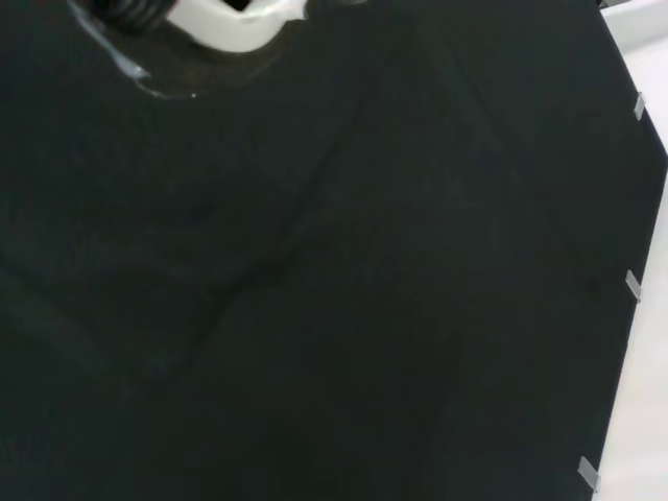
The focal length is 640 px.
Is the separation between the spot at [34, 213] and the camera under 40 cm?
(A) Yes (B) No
A
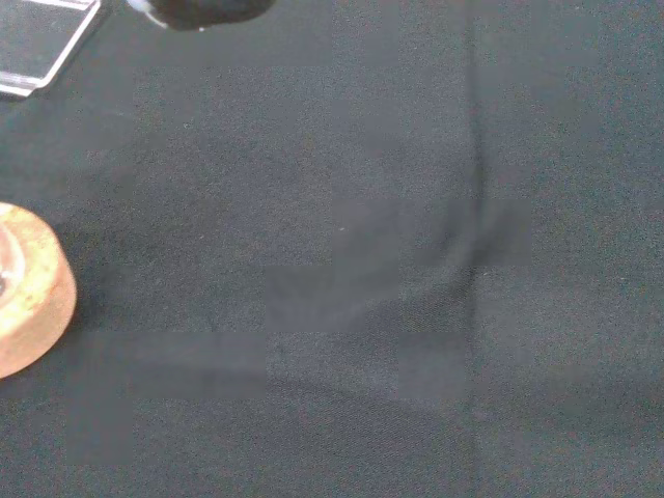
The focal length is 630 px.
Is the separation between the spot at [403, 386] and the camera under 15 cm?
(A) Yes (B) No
B
